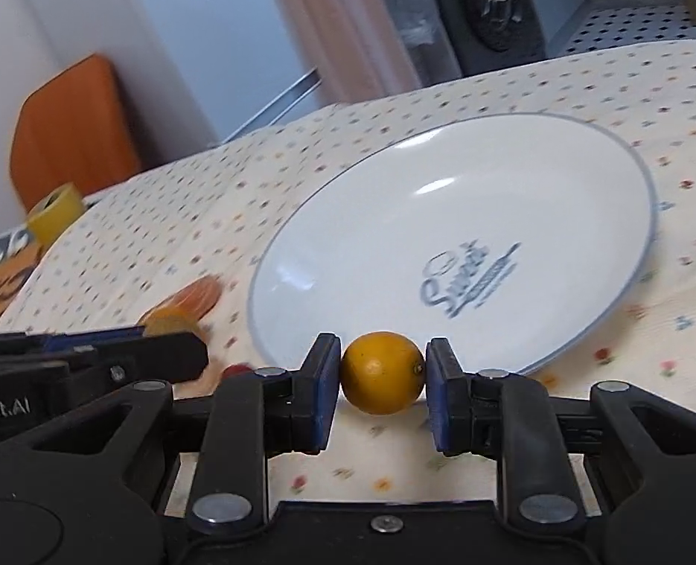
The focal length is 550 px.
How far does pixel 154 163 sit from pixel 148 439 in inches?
52.63

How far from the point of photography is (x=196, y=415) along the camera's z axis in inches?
3.72

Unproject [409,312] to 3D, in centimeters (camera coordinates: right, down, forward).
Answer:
(3.1, 1.5, 27.7)

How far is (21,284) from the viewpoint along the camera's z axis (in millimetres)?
591

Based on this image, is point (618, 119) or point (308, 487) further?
point (618, 119)

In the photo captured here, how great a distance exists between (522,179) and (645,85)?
0.488 ft

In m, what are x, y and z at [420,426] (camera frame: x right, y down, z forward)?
(0.030, 0.061, 0.228)

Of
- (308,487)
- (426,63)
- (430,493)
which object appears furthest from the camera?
(426,63)

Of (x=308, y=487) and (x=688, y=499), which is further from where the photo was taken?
(x=308, y=487)

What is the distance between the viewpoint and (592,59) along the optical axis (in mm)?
408

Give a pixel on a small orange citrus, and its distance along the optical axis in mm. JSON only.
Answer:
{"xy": [382, 372], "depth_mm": 130}

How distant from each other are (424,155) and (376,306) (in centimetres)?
10.7

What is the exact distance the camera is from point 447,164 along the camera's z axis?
32.9 centimetres

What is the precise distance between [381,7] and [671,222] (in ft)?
3.907

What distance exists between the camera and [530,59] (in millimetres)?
1886

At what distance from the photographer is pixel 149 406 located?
0.086m

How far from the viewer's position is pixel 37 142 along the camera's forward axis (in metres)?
1.227

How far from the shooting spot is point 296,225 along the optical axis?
0.326 meters
